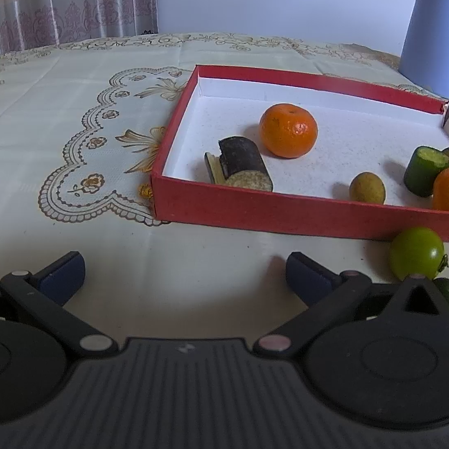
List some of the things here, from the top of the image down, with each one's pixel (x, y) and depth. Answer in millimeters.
- eggplant piece: [240, 163]; 165 mm
- small brown fruit: [366, 187]; 163 mm
- green tomato: [419, 249]; 120 mm

